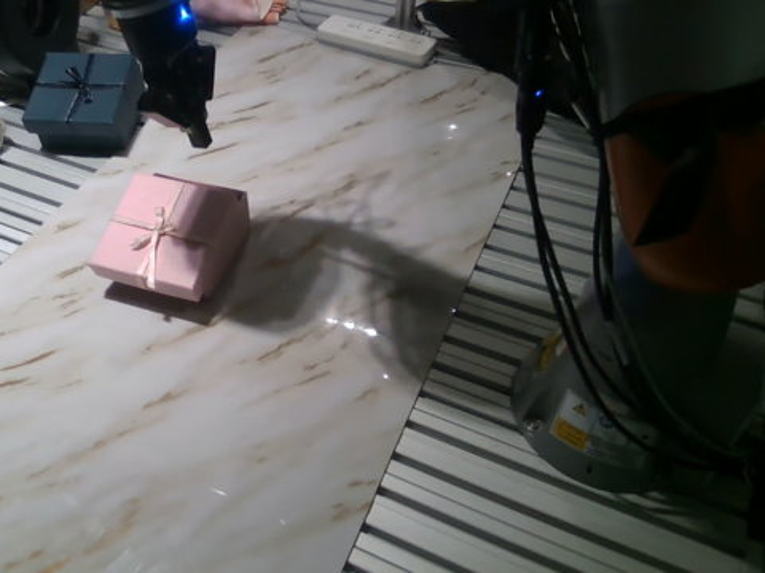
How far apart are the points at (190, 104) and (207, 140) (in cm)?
6.6
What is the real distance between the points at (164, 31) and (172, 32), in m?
0.008
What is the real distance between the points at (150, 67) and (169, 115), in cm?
5.1
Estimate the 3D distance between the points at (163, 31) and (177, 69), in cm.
5.1
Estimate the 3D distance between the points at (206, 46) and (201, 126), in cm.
8.6
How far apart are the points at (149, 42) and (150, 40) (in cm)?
0.2
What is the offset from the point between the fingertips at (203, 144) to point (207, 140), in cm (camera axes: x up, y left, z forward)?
0.3, -0.6, -0.2
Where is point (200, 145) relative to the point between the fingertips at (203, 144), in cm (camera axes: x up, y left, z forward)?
-0.5, 0.2, -1.6
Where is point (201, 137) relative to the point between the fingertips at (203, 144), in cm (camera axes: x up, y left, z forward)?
0.3, -0.1, -2.1
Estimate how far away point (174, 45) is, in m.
0.723
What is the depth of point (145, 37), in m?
0.714
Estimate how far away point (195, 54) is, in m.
0.771
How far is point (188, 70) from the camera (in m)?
0.779
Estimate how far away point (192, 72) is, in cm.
78.0
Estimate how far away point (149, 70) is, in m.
0.743
